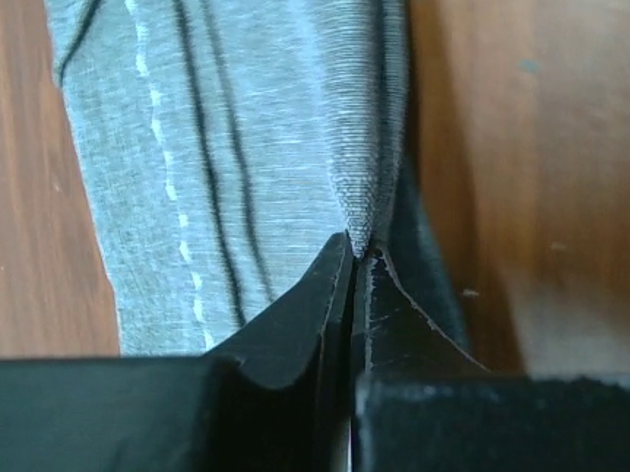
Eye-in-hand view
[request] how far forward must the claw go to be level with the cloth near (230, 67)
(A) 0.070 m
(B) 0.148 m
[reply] (A)
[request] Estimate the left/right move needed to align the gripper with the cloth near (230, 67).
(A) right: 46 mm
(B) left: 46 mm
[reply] (B)
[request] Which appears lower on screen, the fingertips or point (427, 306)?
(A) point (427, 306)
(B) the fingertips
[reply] (A)
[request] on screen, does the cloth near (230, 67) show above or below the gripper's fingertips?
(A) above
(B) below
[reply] (A)
